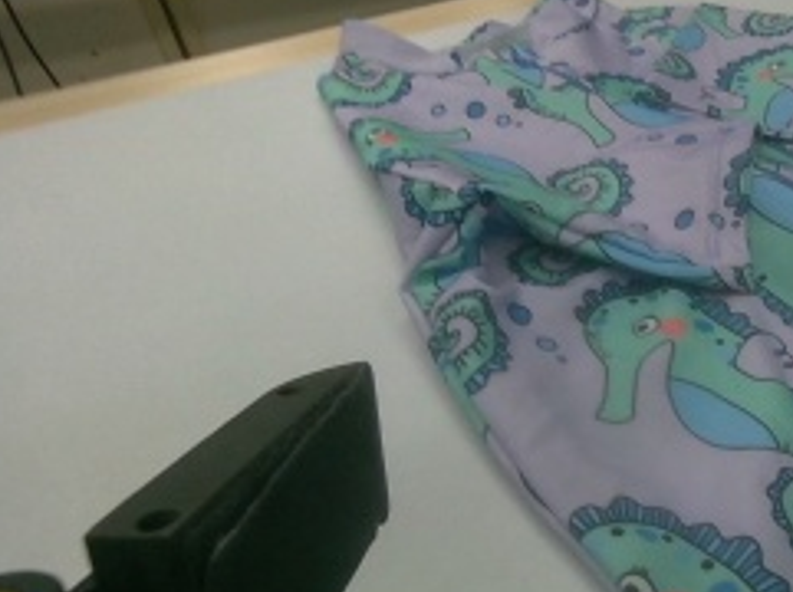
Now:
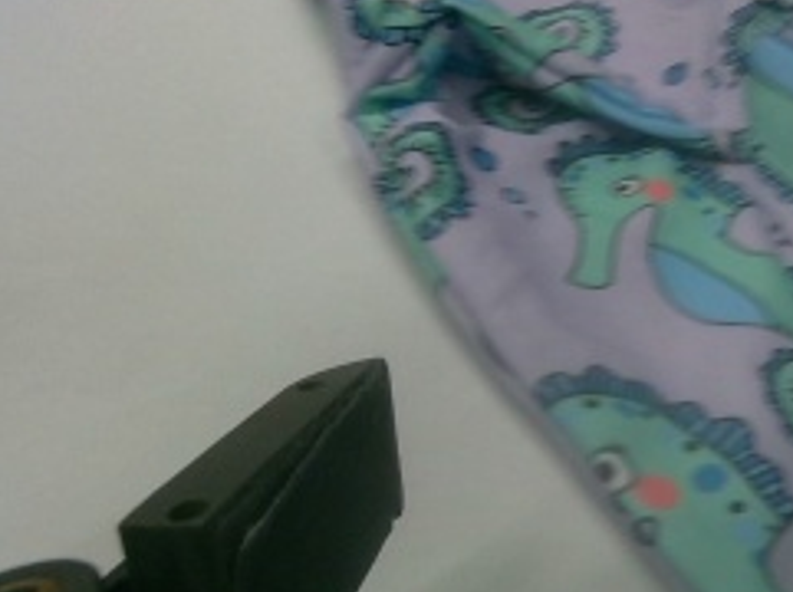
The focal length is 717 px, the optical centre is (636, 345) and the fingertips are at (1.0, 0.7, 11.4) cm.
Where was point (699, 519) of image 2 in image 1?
out of view
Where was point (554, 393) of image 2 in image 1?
[586, 523]
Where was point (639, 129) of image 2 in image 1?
[654, 273]
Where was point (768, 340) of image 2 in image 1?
[775, 460]
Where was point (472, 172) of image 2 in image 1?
[510, 328]
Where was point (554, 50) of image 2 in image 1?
[575, 214]
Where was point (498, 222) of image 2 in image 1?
[533, 370]
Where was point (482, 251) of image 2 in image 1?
[520, 398]
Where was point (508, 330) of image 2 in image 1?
[544, 469]
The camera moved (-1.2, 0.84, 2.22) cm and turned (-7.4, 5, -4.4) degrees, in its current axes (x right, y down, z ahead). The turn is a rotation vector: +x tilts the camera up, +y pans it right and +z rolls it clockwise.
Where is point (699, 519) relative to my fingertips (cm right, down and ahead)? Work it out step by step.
In image 1: out of view, so can't triangulate
Estimated depth ~ 12.7 cm
Right of the camera = (x - centre x) * depth / focal length = (699 - 636) * 12.7 / 717 = 1.1 cm
Down from the camera = (y - centre y) * depth / focal length = (519 - 345) * 12.7 / 717 = 3.1 cm
Offset = (right, down, depth) - fingertips = (1.1, 3.1, 12.7) - (1.0, 0.7, 11.4) = (0.1, 2.4, 1.3) cm
Between the fingers? no
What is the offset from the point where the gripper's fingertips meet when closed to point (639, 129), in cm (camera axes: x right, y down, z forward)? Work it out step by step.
In image 1: (654, 273)
Lens distortion: small
Without the rotation = (654, 273) rotated by (7.4, -5, 4.4) degrees = (600, 177)
Parallax in y = 177 - 129 = 48 px
Pixels from centre = 177 - 345 = -168 px
Depth = (focal length * move down - pixels from centre * move ahead) / parallax = (717 * 0.84 - (-168) * 2.22) / 48 = (602.28 - (-372.96)) / 48 = 975.24 / 48 = 20.3 cm
Right of the camera = (x - centre x) * depth / focal length = (639 - 636) * 20.3 / 717 = 0.1 cm
Down from the camera = (y - centre y) * depth / focal length = (129 - 345) * 20.3 / 717 = -6.1 cm
Offset = (right, down, depth) - fingertips = (0.1, -6.1, 20.3) - (1.0, 0.7, 11.4) = (-0.9, -6.8, 8.9) cm
Between the fingers? no
